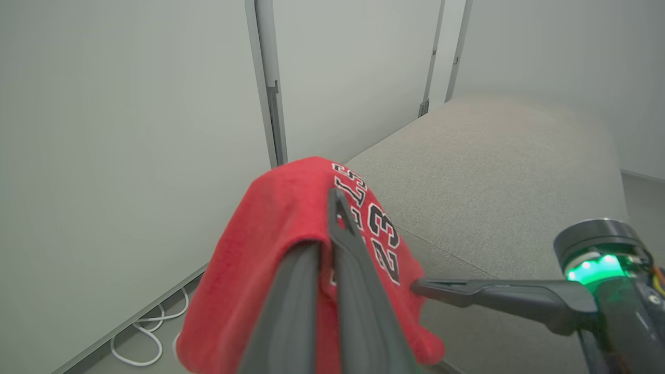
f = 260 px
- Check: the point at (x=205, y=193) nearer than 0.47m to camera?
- no
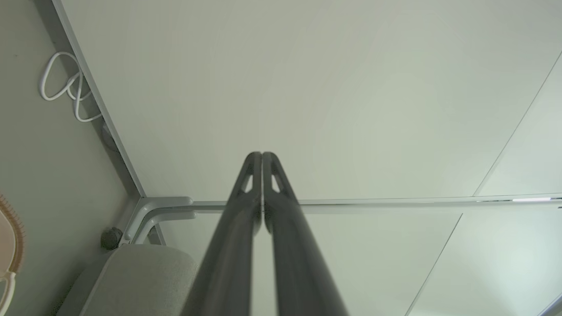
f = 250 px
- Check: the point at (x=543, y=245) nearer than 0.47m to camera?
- no
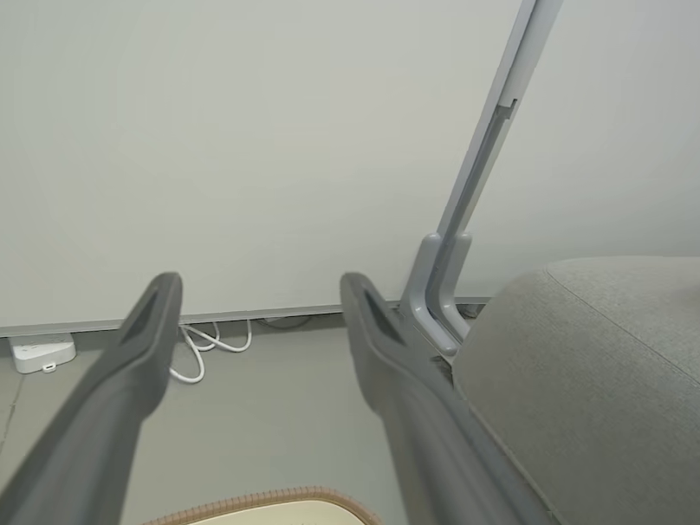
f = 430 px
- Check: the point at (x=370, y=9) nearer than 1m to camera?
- yes
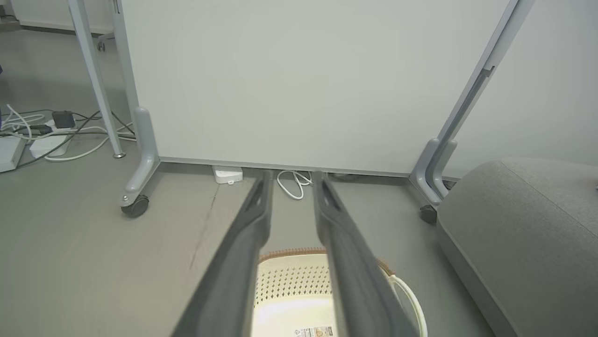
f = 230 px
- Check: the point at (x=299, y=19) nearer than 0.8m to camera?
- yes
